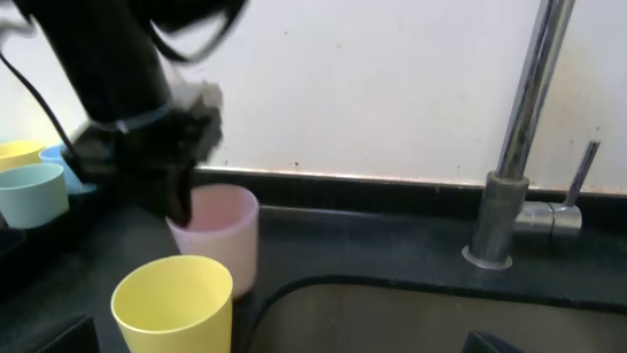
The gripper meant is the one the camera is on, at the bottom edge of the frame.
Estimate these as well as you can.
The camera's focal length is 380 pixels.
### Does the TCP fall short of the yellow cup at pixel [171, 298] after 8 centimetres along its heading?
yes

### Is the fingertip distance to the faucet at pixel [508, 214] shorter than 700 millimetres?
yes

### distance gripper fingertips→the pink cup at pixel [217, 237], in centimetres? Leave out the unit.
22

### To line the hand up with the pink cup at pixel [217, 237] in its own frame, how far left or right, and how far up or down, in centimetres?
left by 5, then down by 9

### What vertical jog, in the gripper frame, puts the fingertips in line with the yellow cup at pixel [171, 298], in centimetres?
down by 11

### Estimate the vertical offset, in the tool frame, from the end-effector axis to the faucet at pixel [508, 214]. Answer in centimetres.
down by 10

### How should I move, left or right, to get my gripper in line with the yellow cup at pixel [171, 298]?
left

